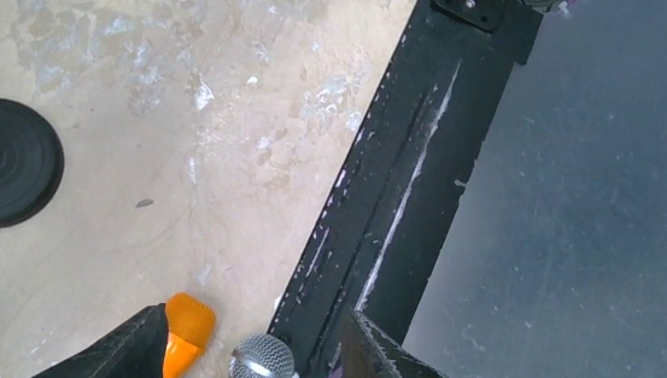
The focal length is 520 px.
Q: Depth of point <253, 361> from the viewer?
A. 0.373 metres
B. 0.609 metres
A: A
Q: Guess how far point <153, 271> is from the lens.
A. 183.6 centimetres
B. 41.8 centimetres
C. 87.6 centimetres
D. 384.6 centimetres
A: B
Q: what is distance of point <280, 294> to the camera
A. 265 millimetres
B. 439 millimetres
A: B
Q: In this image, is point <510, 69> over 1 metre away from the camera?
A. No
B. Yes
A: A
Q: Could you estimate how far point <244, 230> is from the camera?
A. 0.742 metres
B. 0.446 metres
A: B
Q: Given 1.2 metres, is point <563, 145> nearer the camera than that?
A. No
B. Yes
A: B
